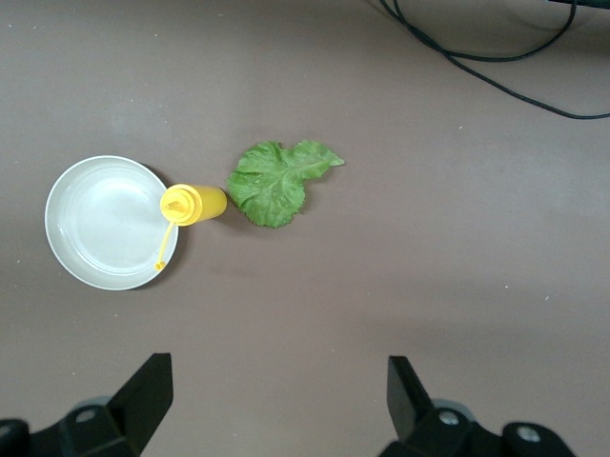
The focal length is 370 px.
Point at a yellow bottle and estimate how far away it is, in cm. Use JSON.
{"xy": [193, 203], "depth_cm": 41.0}
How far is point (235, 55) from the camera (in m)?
0.53
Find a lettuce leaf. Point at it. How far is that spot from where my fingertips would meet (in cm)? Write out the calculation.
Where the fingertips would meet: pixel (283, 364), depth ≈ 16.4 cm
Lettuce leaf: pixel (276, 182), depth ≈ 53.6 cm
Ahead = object depth − fingertip depth = 53.6 − 16.4 = 37.2 cm
Right of the fingertips ≈ -3.4 cm
Down from the fingertips ≈ -12.9 cm
Total distance = √(ahead² + right² + down²) = √(37.2² + (-3.4)² + (-12.9)²) = 39.5 cm
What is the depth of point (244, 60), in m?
0.53
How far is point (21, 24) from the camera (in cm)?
53.7
